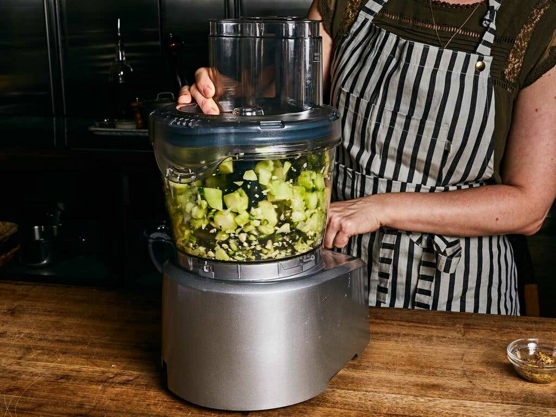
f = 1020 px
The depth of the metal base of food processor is 4 ft.
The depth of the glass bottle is 9 ft.
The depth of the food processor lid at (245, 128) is 3 ft.
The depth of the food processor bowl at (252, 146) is 3 ft.
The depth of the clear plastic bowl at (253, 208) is 4 ft.
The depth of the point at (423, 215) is 5 ft.
